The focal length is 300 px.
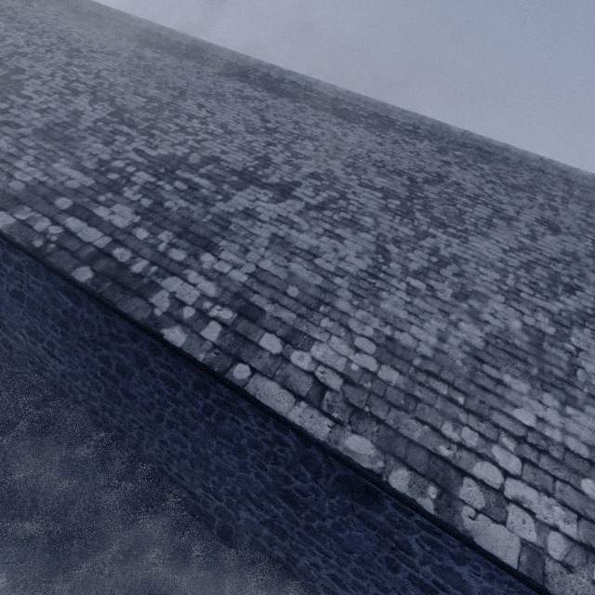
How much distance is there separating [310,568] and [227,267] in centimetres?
489

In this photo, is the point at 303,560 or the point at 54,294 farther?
the point at 54,294

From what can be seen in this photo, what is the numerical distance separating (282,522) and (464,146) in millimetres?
9763

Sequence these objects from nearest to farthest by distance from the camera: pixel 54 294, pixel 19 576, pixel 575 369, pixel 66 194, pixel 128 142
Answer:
pixel 19 576
pixel 575 369
pixel 54 294
pixel 66 194
pixel 128 142

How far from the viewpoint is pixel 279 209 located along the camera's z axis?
6160mm

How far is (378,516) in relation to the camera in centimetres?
398

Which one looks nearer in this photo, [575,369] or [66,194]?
[575,369]

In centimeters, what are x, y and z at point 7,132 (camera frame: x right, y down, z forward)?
(-676, -385, 694)

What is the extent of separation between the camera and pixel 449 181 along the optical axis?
724 cm

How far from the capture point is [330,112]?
8.88 m

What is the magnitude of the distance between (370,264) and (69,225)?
563cm

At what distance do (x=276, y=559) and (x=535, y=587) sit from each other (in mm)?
3382

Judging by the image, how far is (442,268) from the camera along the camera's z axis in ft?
18.3

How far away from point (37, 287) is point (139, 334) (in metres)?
2.47

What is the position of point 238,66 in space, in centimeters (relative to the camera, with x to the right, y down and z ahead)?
(-198, -775, 998)

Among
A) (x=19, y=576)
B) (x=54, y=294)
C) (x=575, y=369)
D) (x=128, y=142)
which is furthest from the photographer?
(x=128, y=142)

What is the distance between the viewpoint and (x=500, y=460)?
390cm

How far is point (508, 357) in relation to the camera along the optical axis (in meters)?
4.70

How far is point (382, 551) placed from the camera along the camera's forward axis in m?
4.04

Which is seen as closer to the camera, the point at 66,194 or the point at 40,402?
the point at 40,402

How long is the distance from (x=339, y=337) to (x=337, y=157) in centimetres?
500

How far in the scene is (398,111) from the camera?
8.81 metres

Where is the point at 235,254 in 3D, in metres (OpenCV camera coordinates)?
(-1.13, -0.79, 5.42)
